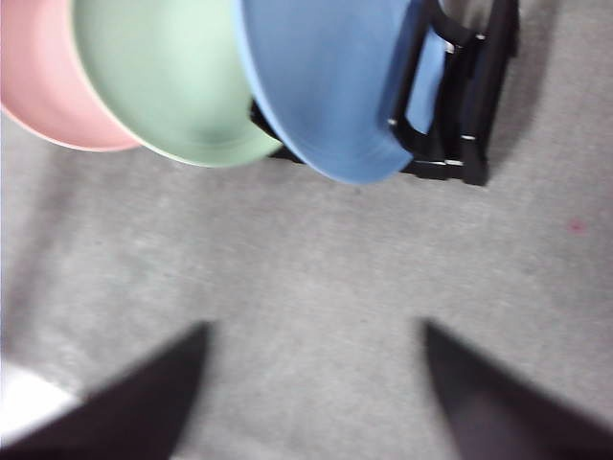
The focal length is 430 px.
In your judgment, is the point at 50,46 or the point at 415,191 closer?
the point at 415,191

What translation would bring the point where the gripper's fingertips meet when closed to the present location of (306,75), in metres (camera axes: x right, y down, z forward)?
(-0.006, -0.120, 0.132)

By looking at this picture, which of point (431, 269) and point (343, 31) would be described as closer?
point (343, 31)

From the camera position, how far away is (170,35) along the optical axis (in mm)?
350

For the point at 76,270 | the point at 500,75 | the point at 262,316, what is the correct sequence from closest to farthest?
the point at 500,75 < the point at 262,316 < the point at 76,270

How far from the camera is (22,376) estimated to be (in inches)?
18.59

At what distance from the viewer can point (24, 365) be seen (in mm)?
475

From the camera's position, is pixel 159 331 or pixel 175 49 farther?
pixel 159 331

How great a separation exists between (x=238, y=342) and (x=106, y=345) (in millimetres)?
155

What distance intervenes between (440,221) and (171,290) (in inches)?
10.04

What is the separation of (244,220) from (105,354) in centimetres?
19.6

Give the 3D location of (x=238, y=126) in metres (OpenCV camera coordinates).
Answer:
(-0.066, -0.090, 0.378)

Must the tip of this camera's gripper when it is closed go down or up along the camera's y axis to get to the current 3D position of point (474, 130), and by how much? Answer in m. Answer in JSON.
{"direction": "up", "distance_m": 0.087}

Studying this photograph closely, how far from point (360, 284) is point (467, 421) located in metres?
0.26

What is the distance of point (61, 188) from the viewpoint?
52.9 cm

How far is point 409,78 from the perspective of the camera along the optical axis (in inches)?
11.18

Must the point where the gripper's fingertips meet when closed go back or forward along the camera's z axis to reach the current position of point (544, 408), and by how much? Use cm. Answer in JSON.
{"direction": "back", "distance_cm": 4.7}

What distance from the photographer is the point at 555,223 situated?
11.63 inches

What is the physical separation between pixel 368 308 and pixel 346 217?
7.8 cm

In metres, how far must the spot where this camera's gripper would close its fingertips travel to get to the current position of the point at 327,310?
0.23

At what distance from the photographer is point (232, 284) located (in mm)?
387

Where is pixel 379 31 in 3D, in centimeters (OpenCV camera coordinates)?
(4.6, -14.0, 30.6)

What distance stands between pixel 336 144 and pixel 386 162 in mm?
46

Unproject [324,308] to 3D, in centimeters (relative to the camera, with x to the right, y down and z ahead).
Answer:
(0.8, 6.4, 34.7)

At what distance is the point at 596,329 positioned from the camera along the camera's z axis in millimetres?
271

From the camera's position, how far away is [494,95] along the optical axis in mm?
298

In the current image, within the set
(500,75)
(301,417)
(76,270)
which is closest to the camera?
(500,75)
